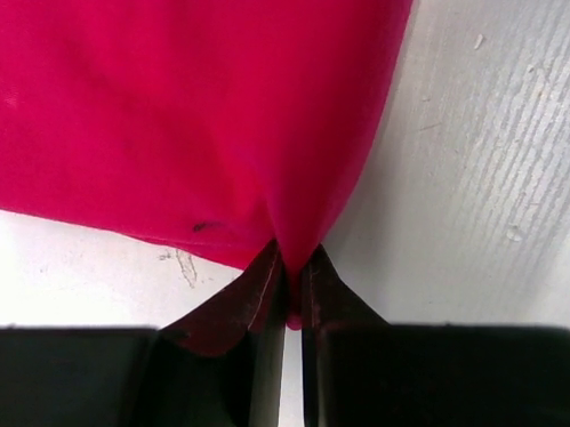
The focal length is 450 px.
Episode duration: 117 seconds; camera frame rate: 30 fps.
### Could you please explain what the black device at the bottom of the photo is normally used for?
It is a gripper, normally used for grasping and moving objects.

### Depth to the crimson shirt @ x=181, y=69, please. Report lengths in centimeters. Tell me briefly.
Roughly 13.3 centimetres.

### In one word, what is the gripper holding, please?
Fabric

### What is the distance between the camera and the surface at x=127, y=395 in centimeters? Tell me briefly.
It's 3.7 centimetres away.

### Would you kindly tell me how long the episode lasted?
117 seconds

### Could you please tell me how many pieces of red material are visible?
Just one

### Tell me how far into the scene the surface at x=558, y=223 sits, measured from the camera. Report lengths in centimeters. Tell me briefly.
Looks like 12.6 centimetres.

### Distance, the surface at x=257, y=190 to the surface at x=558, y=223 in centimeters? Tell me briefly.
Just about 9.1 centimetres.

